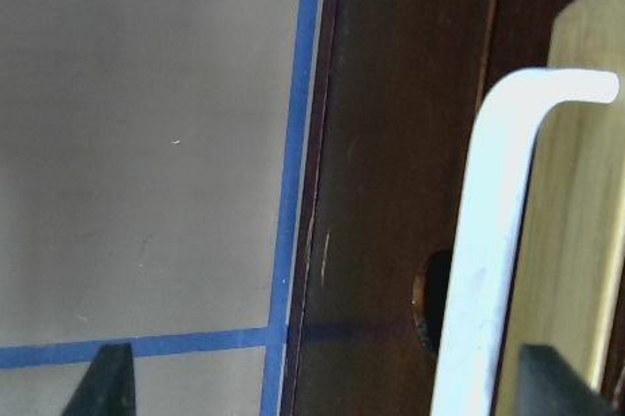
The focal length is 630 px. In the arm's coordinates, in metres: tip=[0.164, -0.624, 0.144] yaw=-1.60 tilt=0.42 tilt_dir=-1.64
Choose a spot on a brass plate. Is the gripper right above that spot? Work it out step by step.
Brass plate: pixel (608, 238)
Where the gripper would land: (169, 176)
Gap right in the image ≈ 0.068 m
Gap up in the image ≈ 0.016 m, ignoring height (the point only appears below the landing spot because of the viewpoint)
Image right, in the arm's axes = (cos(yaw), sin(yaw)) = (cos(-1.60), sin(-1.60)) = (-0.029, -1.000)
Image up, in the arm's axes = (-sin(yaw), cos(yaw)) = (1.000, -0.029)
Move = gap right × image right + gap up × image up = 0.068 × (-0.029, -1.000) + 0.016 × (1.000, -0.029) = (0.014, -0.068) m
Target = tip + move = (0.164, -0.624) + (0.014, -0.068) = (0.178, -0.692) m
Length of the move = √(0.014² + (-0.068)²) = 0.069 m
Lined up (within 0.02 m)? 0.069 ≥ 0.02, so no
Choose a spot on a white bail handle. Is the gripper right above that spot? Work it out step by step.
White bail handle: pixel (501, 238)
Where the gripper would land: (169, 176)
Gap right in the image ≈ 0.044 m
Gap up in the image ≈ 0.016 m, ignoring height (the point only appears below the landing spot because of the viewpoint)
Image right, in the arm's axes = (cos(yaw), sin(yaw)) = (cos(-1.60), sin(-1.60)) = (-0.029, -1.000)
Image up, in the arm's axes = (-sin(yaw), cos(yaw)) = (1.000, -0.029)
Move = gap right × image right + gap up × image up = 0.044 × (-0.029, -1.000) + 0.016 × (1.000, -0.029) = (0.015, -0.044) m
Target = tip + move = (0.164, -0.624) + (0.015, -0.044) = (0.179, -0.668) m
Length of the move = √(0.015² + (-0.044)²) = 0.046 m
Lined up (within 0.02 m)? 0.046 ≥ 0.02, so no
